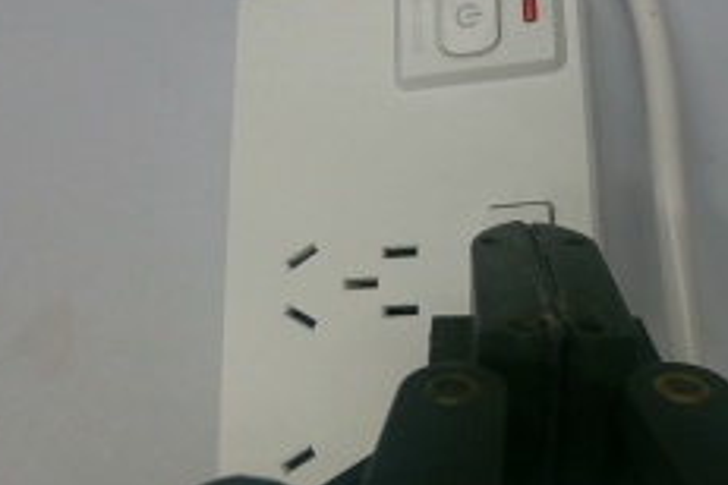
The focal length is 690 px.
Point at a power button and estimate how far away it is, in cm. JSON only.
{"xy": [468, 17], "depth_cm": 15.0}
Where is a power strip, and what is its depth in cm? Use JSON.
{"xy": [417, 177], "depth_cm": 14.9}
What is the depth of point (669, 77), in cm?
15.5
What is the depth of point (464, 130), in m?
0.15
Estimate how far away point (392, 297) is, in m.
0.15
